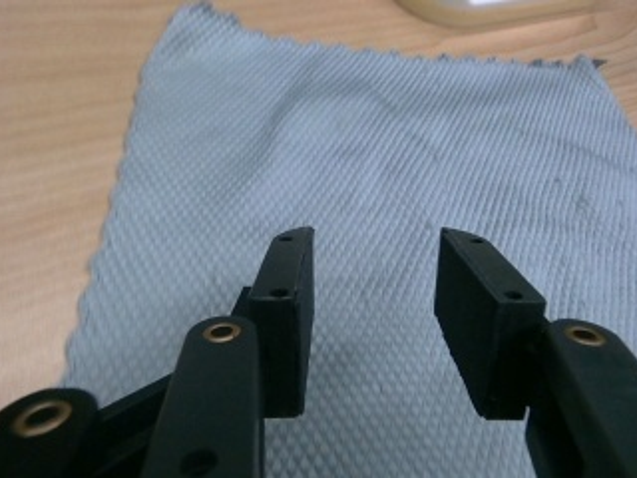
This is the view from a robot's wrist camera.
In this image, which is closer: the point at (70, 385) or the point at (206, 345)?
The point at (206, 345)

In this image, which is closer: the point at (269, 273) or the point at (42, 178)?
The point at (269, 273)

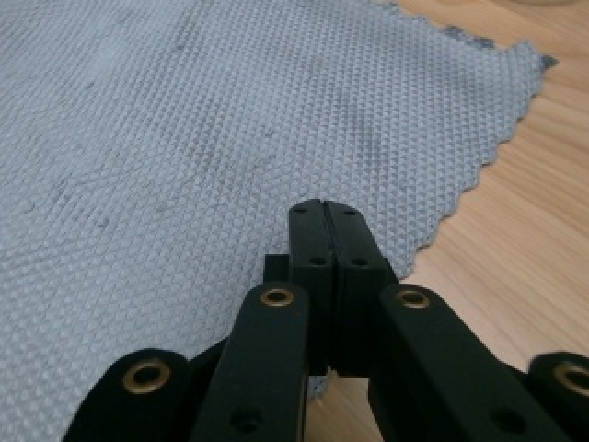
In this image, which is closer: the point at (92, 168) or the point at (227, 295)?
The point at (227, 295)

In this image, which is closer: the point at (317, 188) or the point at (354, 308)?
The point at (354, 308)

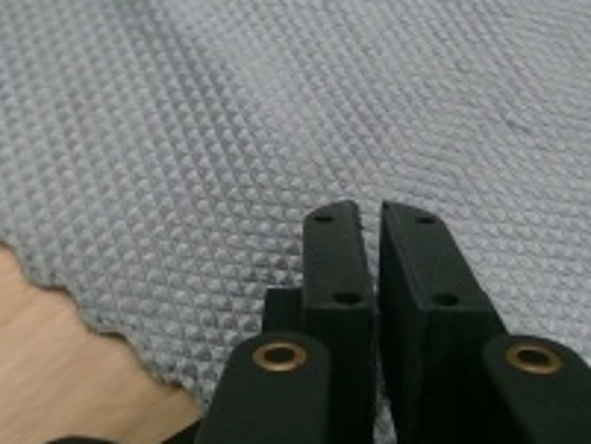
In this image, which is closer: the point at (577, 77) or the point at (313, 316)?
The point at (313, 316)

